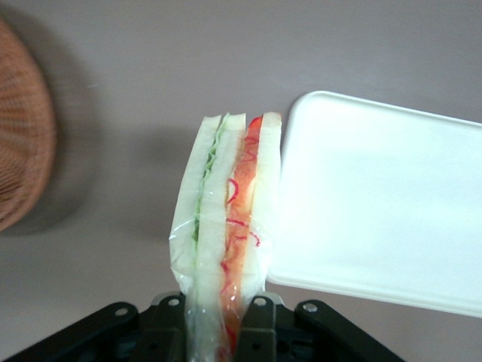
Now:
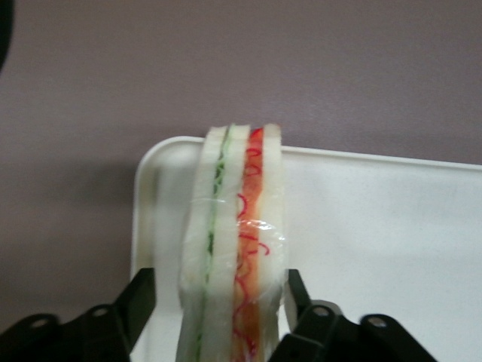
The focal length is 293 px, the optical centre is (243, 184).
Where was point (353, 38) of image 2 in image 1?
[426, 41]
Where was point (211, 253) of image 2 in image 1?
moved
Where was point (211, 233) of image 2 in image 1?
moved
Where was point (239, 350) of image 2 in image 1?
moved
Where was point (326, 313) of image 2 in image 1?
on the gripper
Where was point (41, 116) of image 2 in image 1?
[235, 70]
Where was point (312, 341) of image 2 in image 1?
on the gripper
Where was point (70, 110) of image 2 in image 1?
[253, 68]
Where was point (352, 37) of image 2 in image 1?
[425, 40]
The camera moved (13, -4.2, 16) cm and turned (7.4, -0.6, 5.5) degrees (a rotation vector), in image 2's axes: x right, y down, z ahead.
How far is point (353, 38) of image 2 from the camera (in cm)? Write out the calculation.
Same point in image 1: (426, 41)
Lens distortion: small
Without the rotation = (426, 41) rotated by (-7.4, 0.6, -5.5) degrees = (408, 69)
Parallax in x = 408 − 353 = 55 px
Pixels from centre = 408 − 243 = 165 px
Depth = (focal length × move right − pixels from centre × move ahead) ÷ parallax = (293 × 13 − 165 × 16) ÷ 55 = (3809 − 2640) ÷ 55 = 1169 ÷ 55 = 21.3 cm
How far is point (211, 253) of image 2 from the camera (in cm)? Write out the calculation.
Same point in image 1: it moved, so can't triangulate
Depth ≈ 14.0 cm
